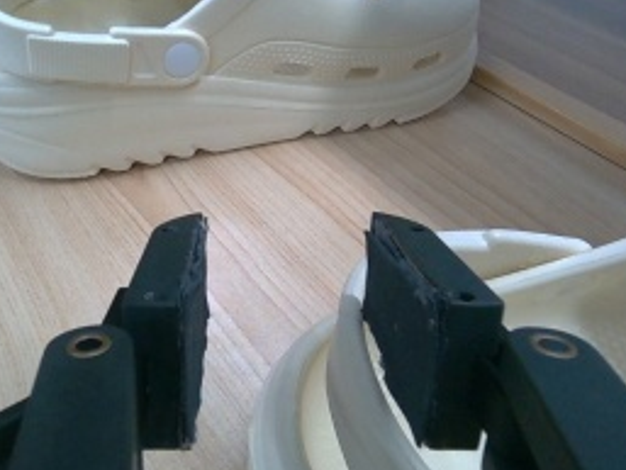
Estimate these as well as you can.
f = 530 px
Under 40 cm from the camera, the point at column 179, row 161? yes
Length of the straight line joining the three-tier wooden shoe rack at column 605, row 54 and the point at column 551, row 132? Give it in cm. 9.4 cm
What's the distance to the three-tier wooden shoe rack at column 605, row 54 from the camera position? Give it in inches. 13.9 in
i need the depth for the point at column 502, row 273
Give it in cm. 14.9 cm
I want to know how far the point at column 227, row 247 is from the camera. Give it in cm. 22.4 cm
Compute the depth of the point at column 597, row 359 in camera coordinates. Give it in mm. 73 mm
